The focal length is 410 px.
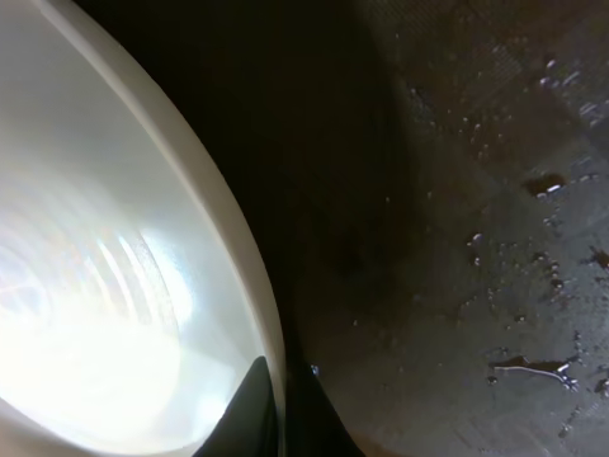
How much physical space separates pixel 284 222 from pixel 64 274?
7.0 centimetres

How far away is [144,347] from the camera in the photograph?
11.3 cm

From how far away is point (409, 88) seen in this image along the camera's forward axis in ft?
0.224

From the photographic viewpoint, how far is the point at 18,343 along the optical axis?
13.4 cm

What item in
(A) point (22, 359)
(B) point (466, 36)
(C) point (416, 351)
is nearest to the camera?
(B) point (466, 36)

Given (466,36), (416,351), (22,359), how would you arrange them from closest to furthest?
(466,36)
(416,351)
(22,359)

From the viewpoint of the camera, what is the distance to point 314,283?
3.56 inches

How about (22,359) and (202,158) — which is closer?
(202,158)

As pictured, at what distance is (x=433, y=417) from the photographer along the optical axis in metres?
0.096

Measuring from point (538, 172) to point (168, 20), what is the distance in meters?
0.070

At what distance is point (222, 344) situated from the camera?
0.335ft

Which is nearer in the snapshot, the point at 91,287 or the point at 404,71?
the point at 404,71

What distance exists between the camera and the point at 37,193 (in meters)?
0.101

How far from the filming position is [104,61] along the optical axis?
3.04 inches

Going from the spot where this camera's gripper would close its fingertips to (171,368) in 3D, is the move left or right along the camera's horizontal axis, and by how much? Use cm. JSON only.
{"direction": "left", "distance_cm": 3.1}

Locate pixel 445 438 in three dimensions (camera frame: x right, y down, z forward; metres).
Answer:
(0.033, 0.049, 0.098)

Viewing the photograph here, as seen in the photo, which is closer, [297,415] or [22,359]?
[297,415]

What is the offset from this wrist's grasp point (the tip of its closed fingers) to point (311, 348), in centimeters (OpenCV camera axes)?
(0.7, -0.6, 0.4)

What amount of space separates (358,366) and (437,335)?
0.020 meters

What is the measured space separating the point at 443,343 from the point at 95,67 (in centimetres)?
9.0

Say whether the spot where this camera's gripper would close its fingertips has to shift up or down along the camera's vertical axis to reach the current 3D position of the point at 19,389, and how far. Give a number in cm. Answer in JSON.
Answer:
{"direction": "down", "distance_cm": 2.5}

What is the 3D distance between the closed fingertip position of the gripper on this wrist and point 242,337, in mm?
13

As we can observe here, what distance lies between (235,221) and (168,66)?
0.033m

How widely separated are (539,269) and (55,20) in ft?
0.338

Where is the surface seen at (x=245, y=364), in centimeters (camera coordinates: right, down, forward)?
(-1.5, 3.4, 10.2)

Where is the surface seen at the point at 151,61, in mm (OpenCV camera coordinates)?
(-30, -33, 79)

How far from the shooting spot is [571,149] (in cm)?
6.5
